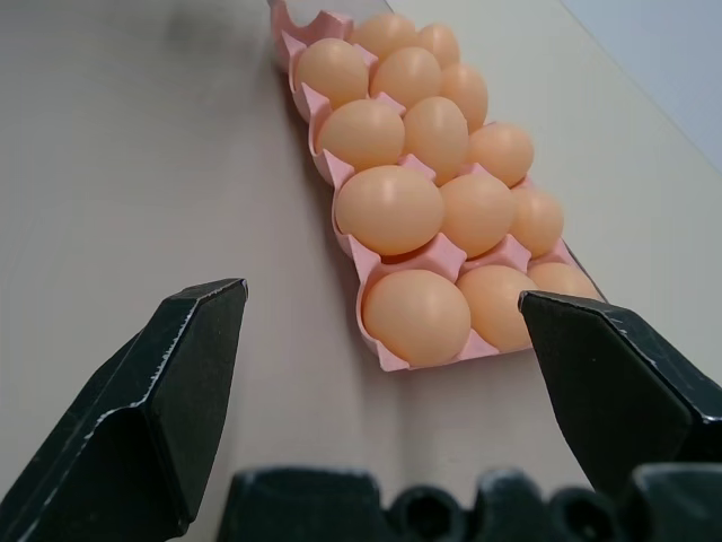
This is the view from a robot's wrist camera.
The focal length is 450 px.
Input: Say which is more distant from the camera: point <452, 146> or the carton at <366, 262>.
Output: Point <452, 146>
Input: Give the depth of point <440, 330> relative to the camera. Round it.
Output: 17 cm
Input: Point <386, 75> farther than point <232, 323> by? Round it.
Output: 16 cm
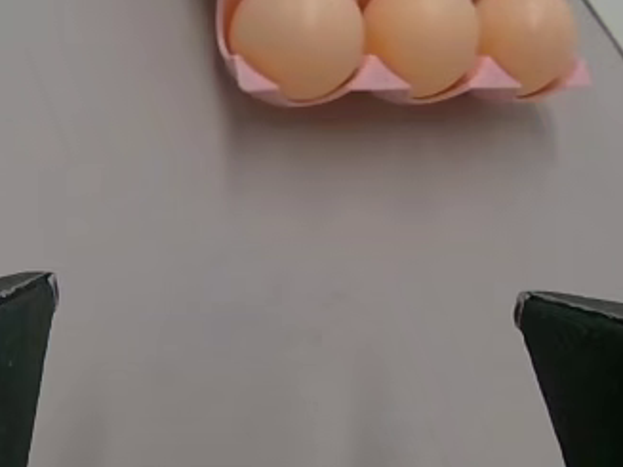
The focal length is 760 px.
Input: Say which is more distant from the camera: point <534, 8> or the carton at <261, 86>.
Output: Point <534, 8>
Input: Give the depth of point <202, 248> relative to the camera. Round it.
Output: 22 cm
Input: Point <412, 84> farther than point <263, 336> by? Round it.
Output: 4 cm
